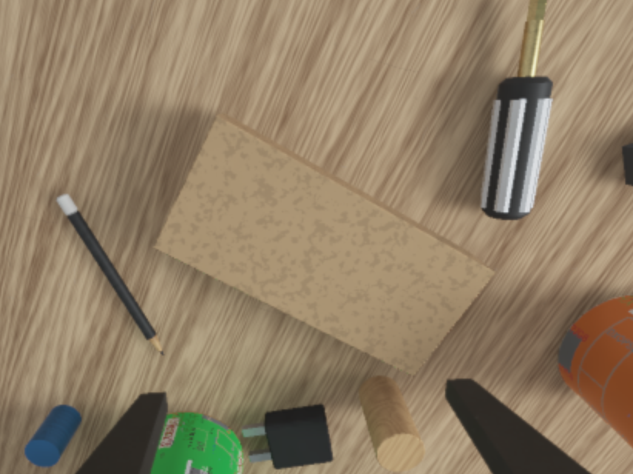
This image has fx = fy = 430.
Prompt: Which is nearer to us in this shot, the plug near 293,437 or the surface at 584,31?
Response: surface at 584,31

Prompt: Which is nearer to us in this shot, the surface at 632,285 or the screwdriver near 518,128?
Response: screwdriver near 518,128

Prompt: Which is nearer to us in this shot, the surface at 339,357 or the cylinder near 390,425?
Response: cylinder near 390,425

